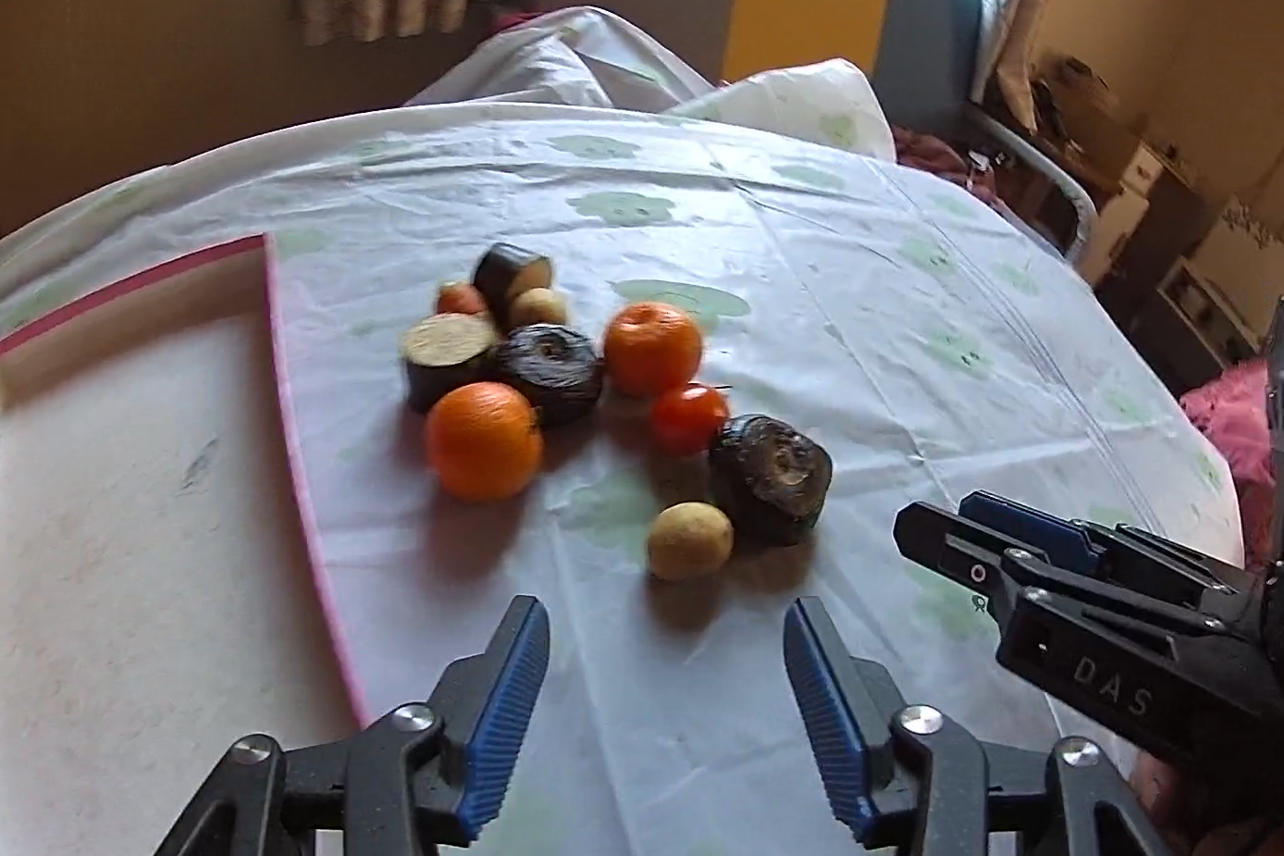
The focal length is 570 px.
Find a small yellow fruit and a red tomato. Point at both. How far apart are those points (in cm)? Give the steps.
Small yellow fruit: at (689, 541), depth: about 17.1 cm
Red tomato: at (686, 418), depth: about 20.4 cm
Gap across the image: about 3.9 cm
Depth gap = 20.4 - 17.1 = 3.3 cm
Straight-line distance = sqrt(gap across the image^2 + depth gap^2) = sqrt(3.9^2 + 3.3^2) = 5.1 cm
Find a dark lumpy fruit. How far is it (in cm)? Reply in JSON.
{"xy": [770, 474], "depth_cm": 18.9}
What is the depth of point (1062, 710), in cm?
17.4
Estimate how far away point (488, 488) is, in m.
0.172
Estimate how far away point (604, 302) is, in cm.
26.9
